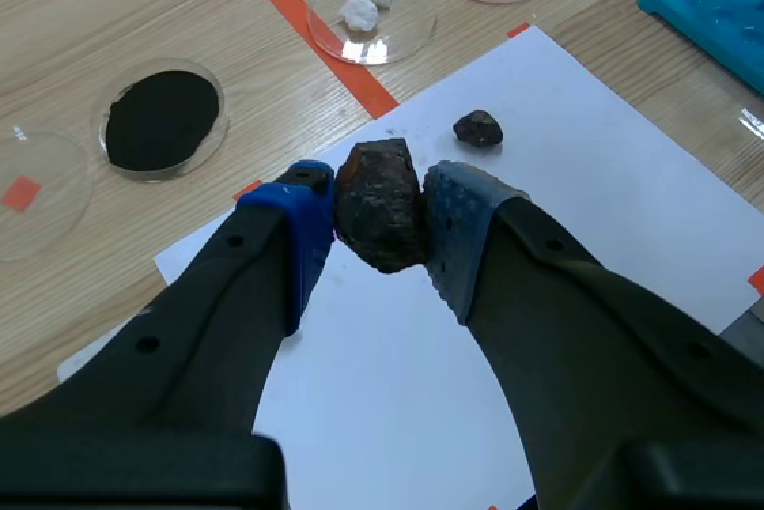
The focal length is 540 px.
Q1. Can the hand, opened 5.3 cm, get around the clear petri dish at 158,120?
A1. Nope.

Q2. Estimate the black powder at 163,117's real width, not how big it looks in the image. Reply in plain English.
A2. Roughly 7 cm.

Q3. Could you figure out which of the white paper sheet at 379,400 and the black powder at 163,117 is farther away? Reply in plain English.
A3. It would be the black powder.

